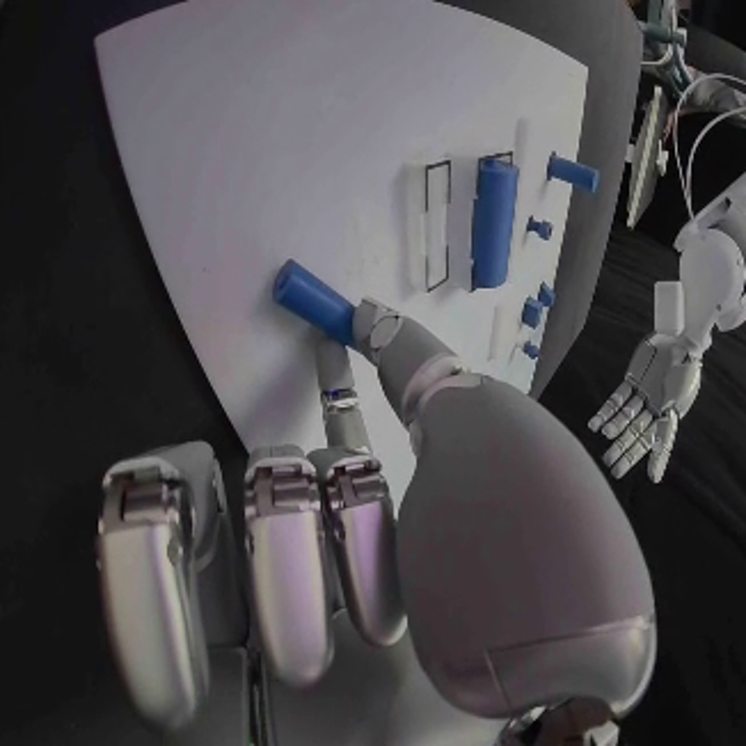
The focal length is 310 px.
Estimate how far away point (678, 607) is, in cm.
66.0
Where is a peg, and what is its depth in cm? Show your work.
Pixel: (314, 300)
Opposite edges: (275, 275), (353, 331)
Apparent size = sqrt((353 - 275)^2 + (331 - 275)^2) = 96 px
True size ≈ 3.9 cm
Distance = focal length * true size / apparent size = 310 * 3.9 / 96 = 12.6 cm
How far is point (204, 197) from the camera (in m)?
0.080
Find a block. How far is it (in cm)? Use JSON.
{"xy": [490, 216], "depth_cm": 16.1}
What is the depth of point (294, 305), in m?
0.114
